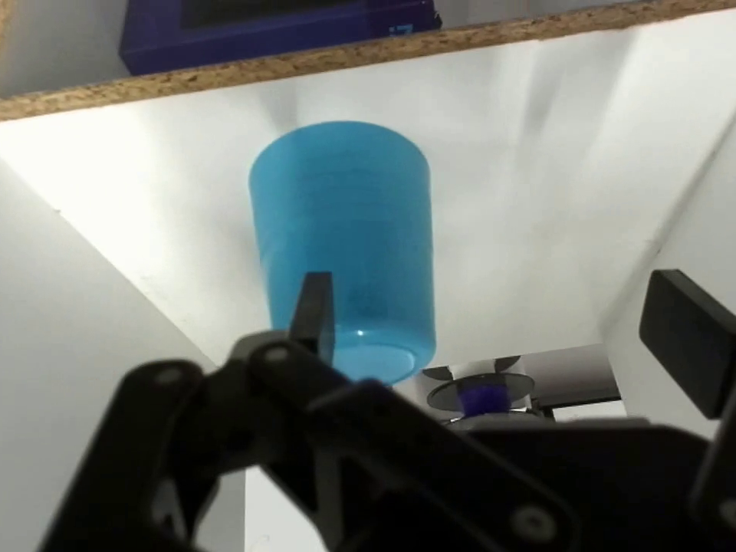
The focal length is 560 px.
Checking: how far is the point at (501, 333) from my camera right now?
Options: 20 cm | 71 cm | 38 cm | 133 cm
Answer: 38 cm
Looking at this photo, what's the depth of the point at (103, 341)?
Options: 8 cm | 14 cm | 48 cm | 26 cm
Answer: 26 cm
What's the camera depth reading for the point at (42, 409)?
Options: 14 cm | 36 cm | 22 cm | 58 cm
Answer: 22 cm
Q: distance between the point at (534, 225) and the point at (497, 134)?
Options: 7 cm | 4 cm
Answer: 7 cm
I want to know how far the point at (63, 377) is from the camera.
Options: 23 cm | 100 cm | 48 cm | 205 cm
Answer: 23 cm
